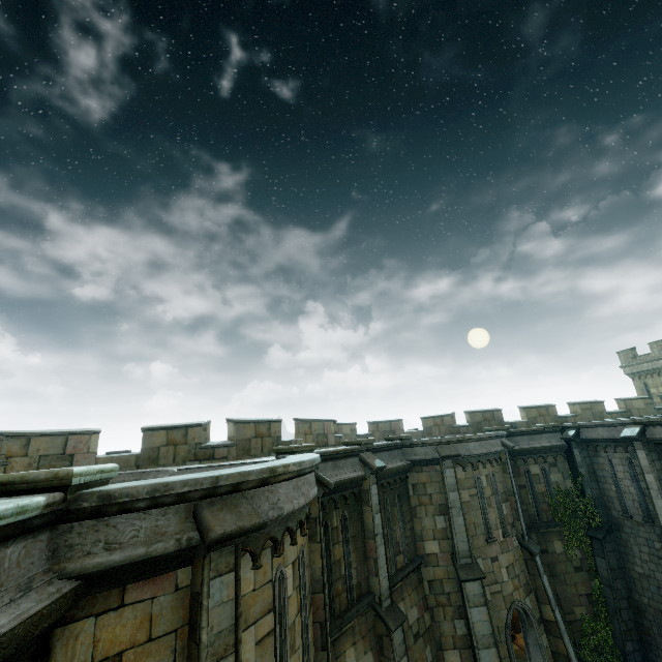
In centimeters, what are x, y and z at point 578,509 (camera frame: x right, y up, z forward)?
(1265, -911, 1691)

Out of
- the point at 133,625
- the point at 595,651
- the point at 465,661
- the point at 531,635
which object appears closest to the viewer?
the point at 133,625

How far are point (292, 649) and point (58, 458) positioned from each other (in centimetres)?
963

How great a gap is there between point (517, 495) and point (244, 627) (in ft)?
50.1

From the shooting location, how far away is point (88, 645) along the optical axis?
11.9 feet

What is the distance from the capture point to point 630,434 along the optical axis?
554 inches

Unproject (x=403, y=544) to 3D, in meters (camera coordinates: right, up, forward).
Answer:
(2.87, -8.42, 13.05)

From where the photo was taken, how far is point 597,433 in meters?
16.2

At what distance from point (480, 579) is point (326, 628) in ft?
28.5

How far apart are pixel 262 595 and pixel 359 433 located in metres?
18.4

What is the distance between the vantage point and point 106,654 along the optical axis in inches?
145

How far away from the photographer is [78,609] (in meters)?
3.65

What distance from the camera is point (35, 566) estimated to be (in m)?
3.28

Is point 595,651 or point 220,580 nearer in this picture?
point 220,580

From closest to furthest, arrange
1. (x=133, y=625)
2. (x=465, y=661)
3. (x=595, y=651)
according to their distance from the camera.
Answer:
(x=133, y=625) → (x=465, y=661) → (x=595, y=651)

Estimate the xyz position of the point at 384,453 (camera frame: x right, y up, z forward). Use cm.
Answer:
(215, -495, 1336)

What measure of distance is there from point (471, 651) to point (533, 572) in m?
4.38

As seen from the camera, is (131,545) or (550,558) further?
(550,558)

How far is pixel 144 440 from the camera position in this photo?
1198 cm

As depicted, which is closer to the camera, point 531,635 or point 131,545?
point 131,545

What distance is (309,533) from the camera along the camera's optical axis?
302 inches

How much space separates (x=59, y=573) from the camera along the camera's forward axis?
346cm

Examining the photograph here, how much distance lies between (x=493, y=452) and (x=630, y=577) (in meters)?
8.14
